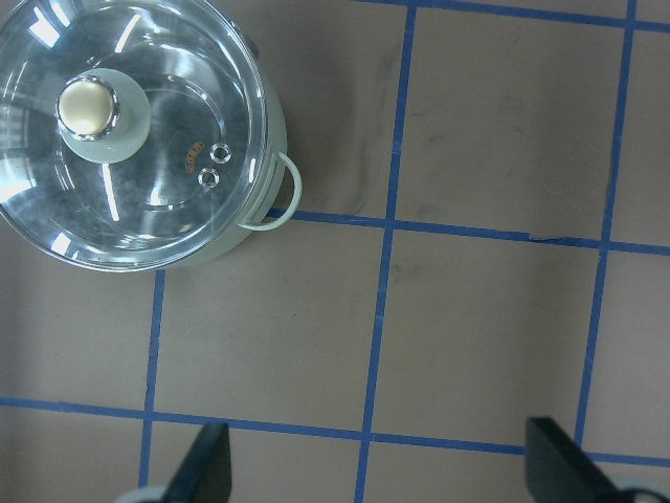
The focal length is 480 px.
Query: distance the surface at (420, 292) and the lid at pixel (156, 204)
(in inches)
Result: 11.2 inches
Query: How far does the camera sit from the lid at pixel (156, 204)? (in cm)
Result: 43.3 centimeters
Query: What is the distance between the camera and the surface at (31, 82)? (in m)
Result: 0.412 meters
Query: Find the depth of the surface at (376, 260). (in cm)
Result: 52.9 centimeters
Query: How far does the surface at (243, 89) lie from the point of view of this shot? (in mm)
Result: 405 millimeters
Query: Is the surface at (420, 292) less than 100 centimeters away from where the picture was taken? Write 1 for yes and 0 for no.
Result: 1
